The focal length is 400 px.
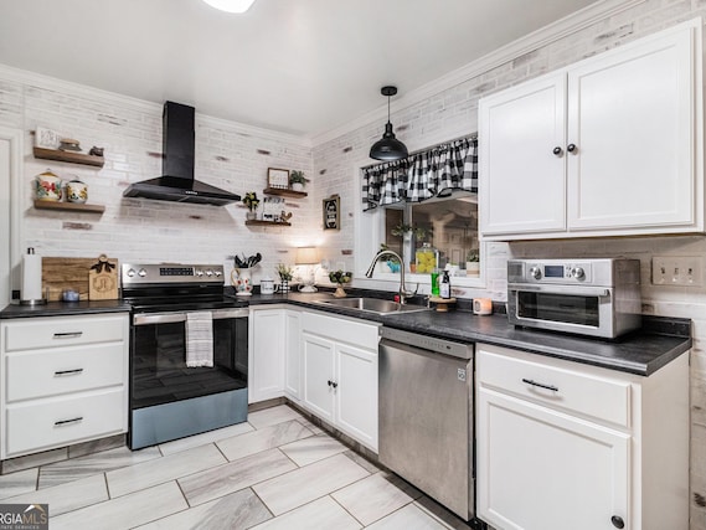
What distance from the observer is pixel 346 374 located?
8.57 ft

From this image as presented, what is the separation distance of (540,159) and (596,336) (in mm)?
864

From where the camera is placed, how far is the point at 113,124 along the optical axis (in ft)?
10.7

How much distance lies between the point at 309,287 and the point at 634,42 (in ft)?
10.2

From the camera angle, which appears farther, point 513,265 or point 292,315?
point 292,315

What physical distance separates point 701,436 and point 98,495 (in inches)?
116

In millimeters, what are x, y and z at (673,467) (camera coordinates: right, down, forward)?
(1253, 791, 1503)

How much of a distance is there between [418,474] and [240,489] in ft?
3.25

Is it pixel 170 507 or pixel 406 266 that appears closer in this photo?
pixel 170 507

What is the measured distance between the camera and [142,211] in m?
3.39

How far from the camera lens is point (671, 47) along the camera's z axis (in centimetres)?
148

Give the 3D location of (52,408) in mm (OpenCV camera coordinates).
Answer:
(-1812, 871, 2466)

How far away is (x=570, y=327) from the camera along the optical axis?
1682mm

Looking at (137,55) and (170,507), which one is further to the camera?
(137,55)

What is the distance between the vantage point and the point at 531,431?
5.13 ft

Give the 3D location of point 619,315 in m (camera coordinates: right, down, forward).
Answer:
(1.10, 0.21, 1.59)

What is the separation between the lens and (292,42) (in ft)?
7.98

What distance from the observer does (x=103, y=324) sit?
262 cm

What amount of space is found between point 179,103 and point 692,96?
344 cm

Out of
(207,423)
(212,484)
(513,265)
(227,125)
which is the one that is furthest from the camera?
(227,125)

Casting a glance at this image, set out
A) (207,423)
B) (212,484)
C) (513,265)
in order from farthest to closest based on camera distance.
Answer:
(207,423) → (212,484) → (513,265)

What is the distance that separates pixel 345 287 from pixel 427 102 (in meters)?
1.78

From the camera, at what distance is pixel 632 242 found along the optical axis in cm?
187
